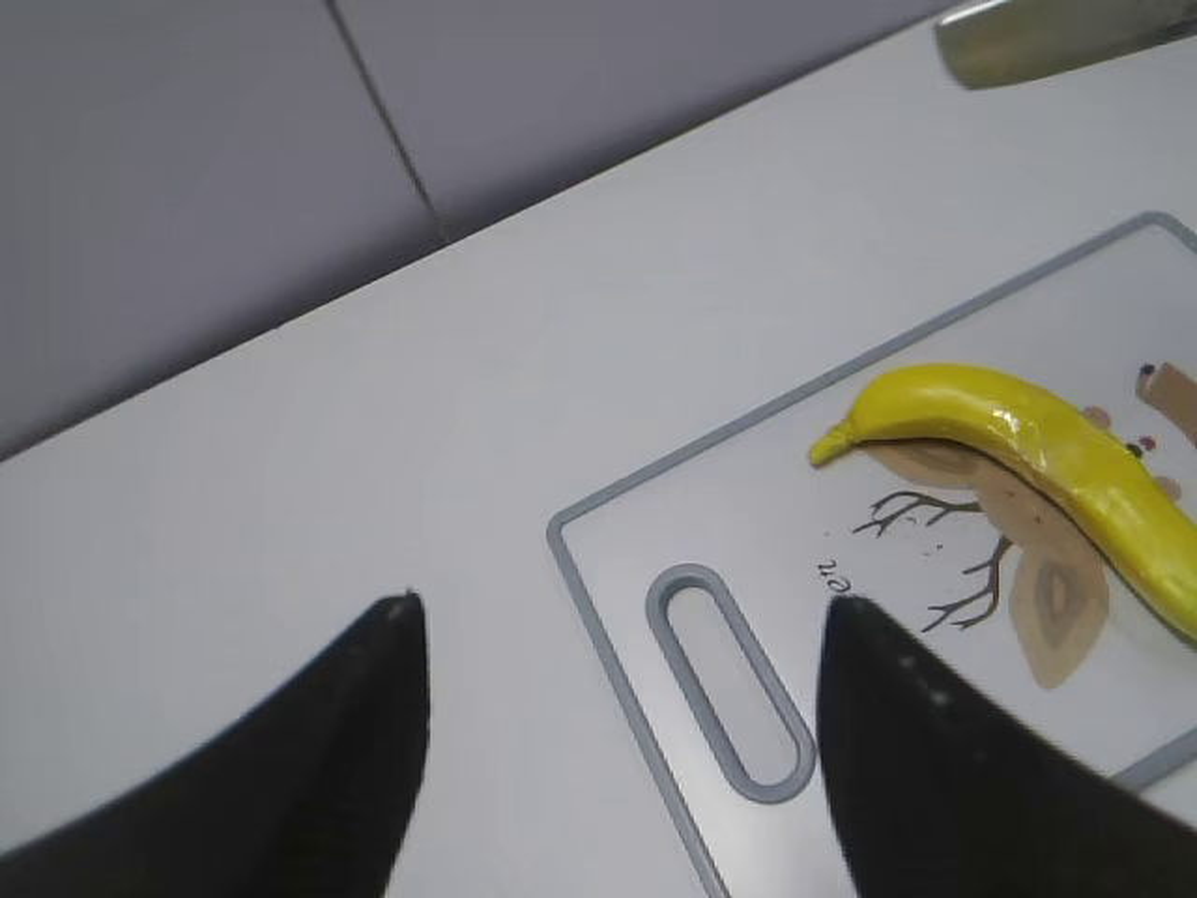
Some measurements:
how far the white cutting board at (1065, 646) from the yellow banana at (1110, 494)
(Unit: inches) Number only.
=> 2.6
